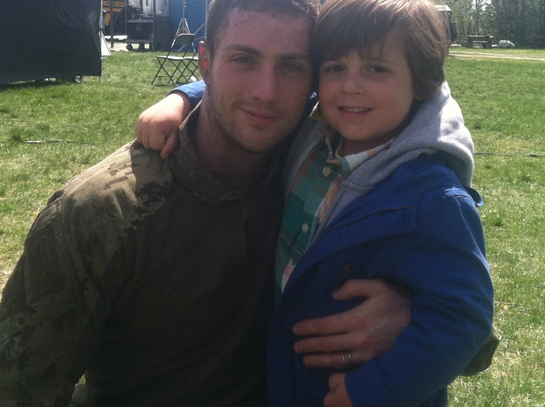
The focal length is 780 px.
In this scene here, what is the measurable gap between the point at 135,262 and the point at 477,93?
14.9m

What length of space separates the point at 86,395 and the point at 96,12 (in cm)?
1464

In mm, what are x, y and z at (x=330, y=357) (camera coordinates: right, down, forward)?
(131, 350, 1796)

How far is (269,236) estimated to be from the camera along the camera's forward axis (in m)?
2.04

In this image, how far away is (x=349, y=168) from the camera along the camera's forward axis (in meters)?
1.91

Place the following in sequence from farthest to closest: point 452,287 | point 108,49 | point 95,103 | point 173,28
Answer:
point 173,28 > point 108,49 > point 95,103 > point 452,287

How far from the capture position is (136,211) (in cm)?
180

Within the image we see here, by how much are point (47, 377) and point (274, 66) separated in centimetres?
94

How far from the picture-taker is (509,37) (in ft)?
168

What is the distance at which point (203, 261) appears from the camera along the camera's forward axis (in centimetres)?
188

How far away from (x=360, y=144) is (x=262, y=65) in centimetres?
33

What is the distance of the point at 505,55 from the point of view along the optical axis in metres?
35.2

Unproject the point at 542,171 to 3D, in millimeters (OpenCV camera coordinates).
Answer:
(2855, -343, 8339)

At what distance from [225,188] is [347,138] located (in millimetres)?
350

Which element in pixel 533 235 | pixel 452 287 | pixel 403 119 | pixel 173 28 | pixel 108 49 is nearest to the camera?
pixel 452 287

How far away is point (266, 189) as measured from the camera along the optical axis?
6.80 feet

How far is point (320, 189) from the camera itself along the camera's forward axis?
78.9 inches

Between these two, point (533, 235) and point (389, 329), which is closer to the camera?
point (389, 329)

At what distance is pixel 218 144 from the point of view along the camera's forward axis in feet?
6.60

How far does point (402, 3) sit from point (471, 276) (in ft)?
2.38

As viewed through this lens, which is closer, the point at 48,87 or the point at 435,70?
the point at 435,70

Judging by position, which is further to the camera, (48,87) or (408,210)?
(48,87)

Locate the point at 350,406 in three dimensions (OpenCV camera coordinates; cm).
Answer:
(17, 44, 173)
